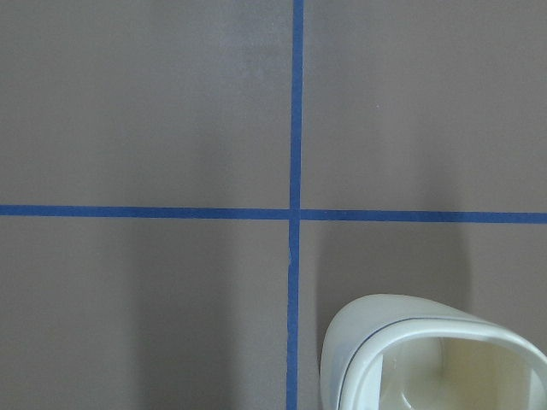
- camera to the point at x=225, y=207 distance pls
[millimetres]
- About 371 millimetres
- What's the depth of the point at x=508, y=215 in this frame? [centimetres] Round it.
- About 37 centimetres
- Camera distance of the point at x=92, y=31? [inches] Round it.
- About 15 inches
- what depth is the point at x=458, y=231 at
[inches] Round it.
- About 15 inches
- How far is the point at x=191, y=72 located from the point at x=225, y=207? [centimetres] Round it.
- About 13 centimetres
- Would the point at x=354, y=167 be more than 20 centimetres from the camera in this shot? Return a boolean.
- True
